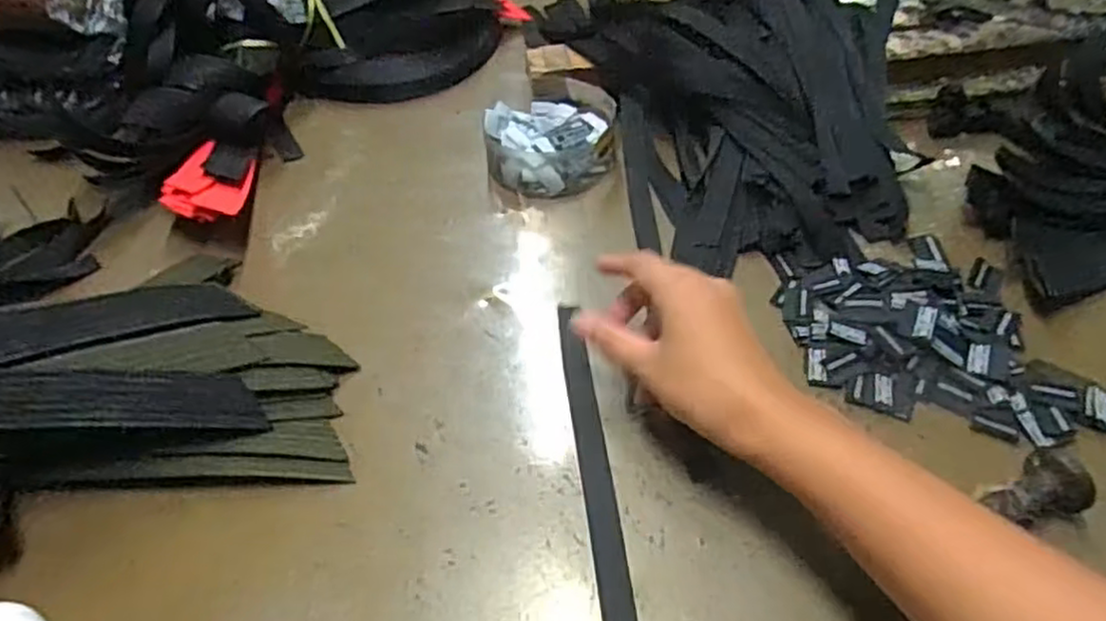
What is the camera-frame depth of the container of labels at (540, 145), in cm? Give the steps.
Opposite edges: (483, 137), (613, 137)
Actual size parallel to the image plane ≈ 9.9 cm
Size in the image = 613 − 483 = 130 px
Focal length ≈ 730 px
Distance = focal length × actual size ÷ size in the image = 730 × 9.9 ÷ 130 = 55.6 cm
